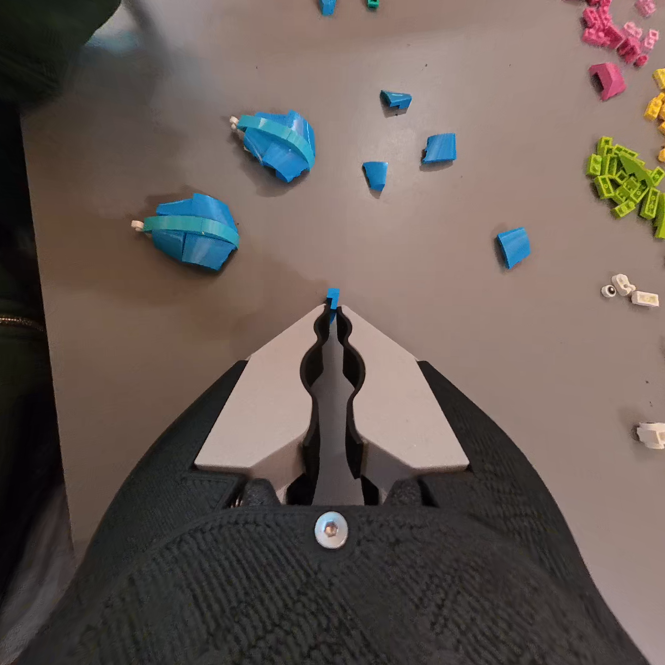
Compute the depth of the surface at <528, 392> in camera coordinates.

That's 17.2 centimetres.

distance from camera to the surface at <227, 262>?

About 16.4 centimetres.

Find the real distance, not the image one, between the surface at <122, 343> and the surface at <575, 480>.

I'd say 26.6 centimetres.

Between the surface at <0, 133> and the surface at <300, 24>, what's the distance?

~20.2 centimetres

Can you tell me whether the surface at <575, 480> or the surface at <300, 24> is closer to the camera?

Looks like the surface at <575, 480>.

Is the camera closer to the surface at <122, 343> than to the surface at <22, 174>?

Yes.

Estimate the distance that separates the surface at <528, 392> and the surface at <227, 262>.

Best guess: 19.6 centimetres.

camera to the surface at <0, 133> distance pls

Maybe 16.9 centimetres.

